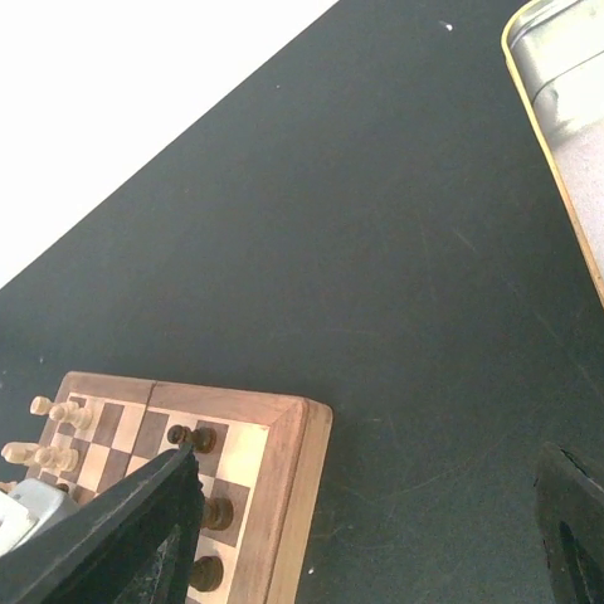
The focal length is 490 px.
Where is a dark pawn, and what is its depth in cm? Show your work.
Pixel: (203, 437)
Edge pixels: (169, 431), (214, 442)
Span in the image = √((214 − 169)² + (442 − 431)²) = 46 px
Actual span ≈ 2.7 cm
Distance from the camera = focal length × actual span ÷ span in the image = 490 × 2.7 ÷ 46 = 28.8 cm
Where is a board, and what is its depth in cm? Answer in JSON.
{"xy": [264, 459], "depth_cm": 26.8}
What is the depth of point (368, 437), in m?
0.266
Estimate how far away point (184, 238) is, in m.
0.457
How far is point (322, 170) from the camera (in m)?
0.376
